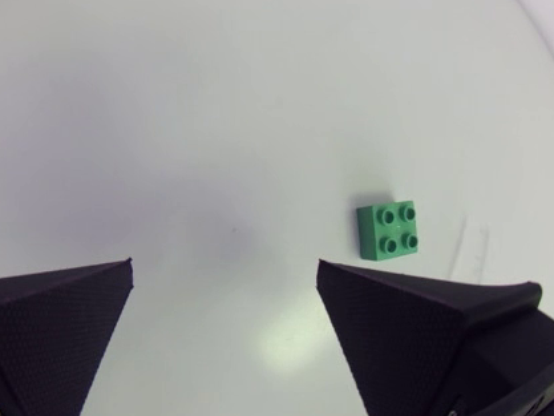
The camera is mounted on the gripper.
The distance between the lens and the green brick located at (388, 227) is 167 millimeters.
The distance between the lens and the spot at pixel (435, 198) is 199 millimeters.
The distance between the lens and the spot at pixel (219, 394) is 156 millimeters.
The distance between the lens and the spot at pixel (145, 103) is 158 millimeters.
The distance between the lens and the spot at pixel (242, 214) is 167 millimeters.
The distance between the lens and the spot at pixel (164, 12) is 164 millimeters.
